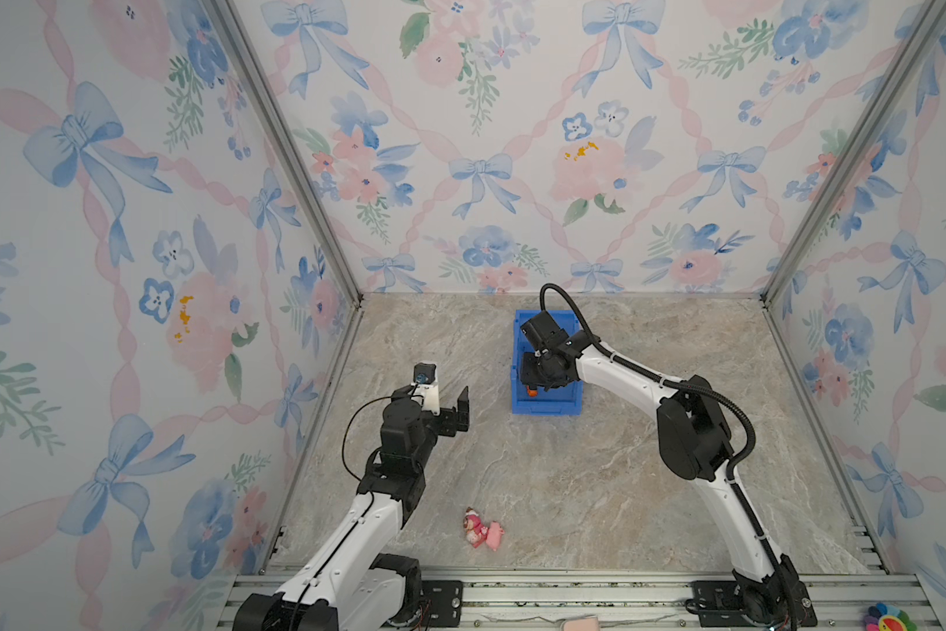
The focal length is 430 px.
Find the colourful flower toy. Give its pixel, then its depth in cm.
(894, 629), 71.5 cm
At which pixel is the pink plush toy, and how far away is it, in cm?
(479, 534), 79.9 cm
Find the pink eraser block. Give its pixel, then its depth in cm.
(574, 627), 70.8 cm
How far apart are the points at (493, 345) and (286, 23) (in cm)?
74.7
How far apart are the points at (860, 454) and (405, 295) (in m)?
1.161
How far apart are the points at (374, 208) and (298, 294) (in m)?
0.268
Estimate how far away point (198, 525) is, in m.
0.691
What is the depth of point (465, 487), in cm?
89.1
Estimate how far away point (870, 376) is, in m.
0.896
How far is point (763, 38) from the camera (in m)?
0.780
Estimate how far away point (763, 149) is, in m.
0.937
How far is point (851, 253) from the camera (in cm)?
95.8
